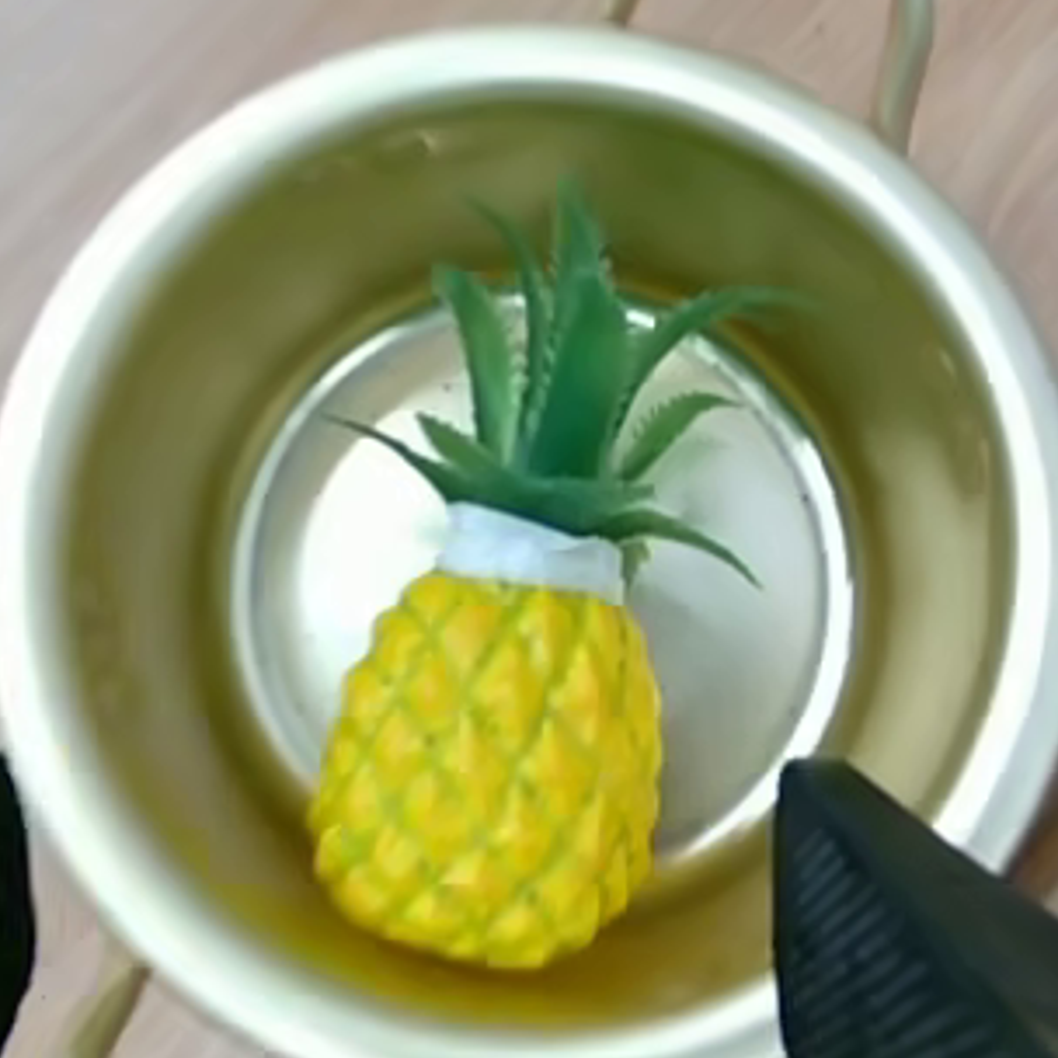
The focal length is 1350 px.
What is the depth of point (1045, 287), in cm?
28.1
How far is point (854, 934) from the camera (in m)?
0.09
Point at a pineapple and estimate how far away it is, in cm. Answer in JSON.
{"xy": [485, 812], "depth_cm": 20.4}
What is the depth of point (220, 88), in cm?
29.5
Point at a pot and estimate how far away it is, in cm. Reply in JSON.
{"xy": [200, 544], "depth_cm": 25.3}
